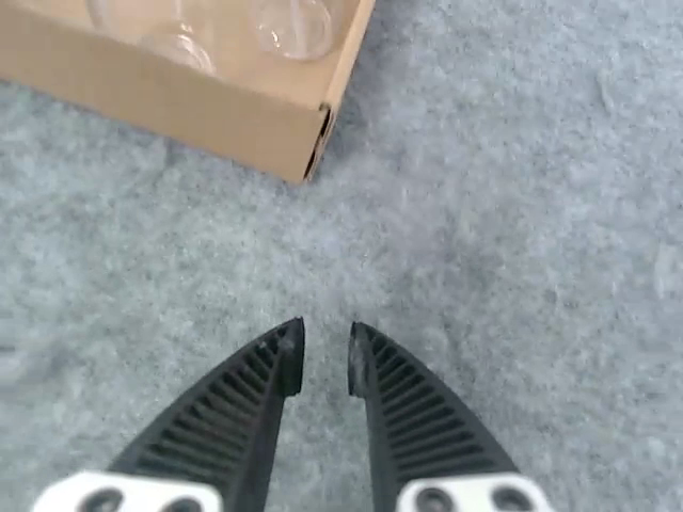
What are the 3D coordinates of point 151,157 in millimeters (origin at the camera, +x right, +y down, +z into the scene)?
(-78, -39, 187)

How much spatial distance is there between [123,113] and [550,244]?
179 mm

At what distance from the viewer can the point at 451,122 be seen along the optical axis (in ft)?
0.72

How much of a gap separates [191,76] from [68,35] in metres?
0.04

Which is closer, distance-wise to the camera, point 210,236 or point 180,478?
point 180,478

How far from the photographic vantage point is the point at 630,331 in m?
0.21

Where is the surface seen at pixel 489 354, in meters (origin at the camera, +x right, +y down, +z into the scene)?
(0.054, 0.039, 0.190)

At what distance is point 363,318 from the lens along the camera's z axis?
185 millimetres

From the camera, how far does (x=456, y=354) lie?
187mm

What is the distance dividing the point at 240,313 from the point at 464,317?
0.287 ft

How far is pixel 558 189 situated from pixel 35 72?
0.703ft

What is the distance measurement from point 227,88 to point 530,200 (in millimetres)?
139

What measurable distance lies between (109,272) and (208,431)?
0.10 m

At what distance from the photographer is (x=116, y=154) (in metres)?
0.18

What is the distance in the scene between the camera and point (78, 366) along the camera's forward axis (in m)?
0.16

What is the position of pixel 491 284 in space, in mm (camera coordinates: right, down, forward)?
(58, 11, 200)

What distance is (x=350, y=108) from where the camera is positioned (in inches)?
8.35

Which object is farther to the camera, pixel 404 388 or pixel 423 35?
pixel 423 35

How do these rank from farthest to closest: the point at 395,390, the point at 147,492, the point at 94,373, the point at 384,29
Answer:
1. the point at 384,29
2. the point at 94,373
3. the point at 395,390
4. the point at 147,492

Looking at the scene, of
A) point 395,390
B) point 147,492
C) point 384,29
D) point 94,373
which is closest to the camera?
point 147,492

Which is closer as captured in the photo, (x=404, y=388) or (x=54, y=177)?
(x=404, y=388)

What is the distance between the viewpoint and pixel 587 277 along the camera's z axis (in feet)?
0.69

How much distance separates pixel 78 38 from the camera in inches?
5.73
